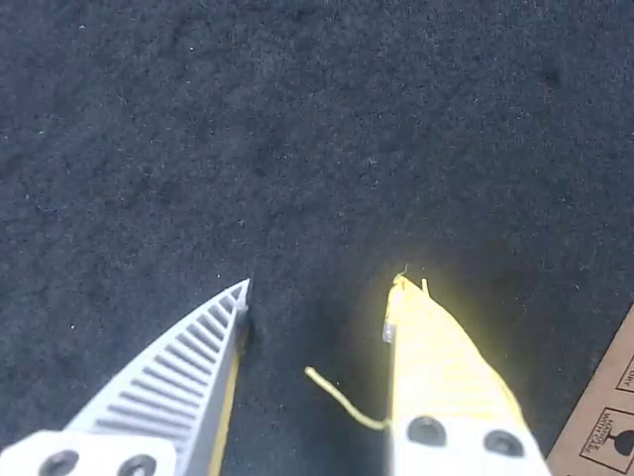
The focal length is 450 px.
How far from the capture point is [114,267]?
172 mm

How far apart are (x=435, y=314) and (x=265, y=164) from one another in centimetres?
10.0

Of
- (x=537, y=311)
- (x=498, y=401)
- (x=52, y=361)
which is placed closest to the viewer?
(x=498, y=401)

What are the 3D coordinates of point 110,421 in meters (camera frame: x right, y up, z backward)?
(-0.035, -0.034, -0.081)

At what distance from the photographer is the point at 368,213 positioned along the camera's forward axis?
0.620ft

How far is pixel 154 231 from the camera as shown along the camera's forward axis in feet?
0.58

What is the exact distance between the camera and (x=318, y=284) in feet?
0.59

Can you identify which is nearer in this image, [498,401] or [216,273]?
[498,401]

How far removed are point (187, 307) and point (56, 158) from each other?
0.08 m

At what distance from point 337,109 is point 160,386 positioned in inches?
5.54

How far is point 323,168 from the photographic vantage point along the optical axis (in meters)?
0.19

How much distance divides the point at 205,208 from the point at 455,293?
10.8 cm

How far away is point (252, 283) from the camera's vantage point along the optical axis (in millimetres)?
178

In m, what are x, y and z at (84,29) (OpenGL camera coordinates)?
(-0.091, 0.084, -0.186)

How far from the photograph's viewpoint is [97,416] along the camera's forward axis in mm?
81

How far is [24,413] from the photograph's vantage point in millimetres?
159

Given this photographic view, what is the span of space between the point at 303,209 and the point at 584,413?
0.14 meters

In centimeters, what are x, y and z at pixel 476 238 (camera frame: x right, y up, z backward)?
(7.3, -0.2, -19.3)

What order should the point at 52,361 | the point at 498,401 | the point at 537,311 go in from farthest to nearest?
the point at 537,311, the point at 52,361, the point at 498,401

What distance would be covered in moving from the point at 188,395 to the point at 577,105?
0.700 ft

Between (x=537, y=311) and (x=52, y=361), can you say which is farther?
(x=537, y=311)

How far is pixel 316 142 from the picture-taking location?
0.627 ft
